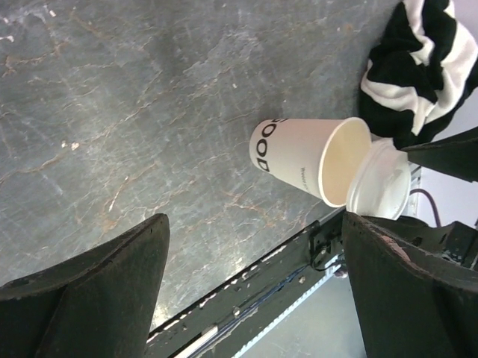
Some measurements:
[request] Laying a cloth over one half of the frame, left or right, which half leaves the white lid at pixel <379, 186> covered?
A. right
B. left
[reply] A.
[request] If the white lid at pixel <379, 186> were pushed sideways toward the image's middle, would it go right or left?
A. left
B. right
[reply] A.
